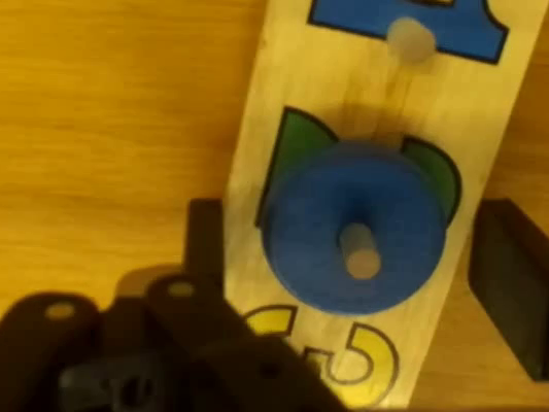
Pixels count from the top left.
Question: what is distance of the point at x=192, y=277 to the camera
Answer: 0.126m

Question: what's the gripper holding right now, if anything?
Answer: it doesn't seem to be holding anything, its dark jaws are open on either side of the wooden board.

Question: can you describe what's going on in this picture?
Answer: a light wooden board with colorful painted letters and wooden pegs lies on a wood-look surface. a round blue piece sits over one of the pegs, covering part of a green letter. dark gripper parts show along the bottom and at both sides.

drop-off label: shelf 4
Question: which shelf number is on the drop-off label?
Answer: the label says shelf 4.

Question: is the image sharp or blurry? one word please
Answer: blurry

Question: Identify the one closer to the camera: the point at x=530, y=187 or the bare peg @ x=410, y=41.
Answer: the bare peg @ x=410, y=41

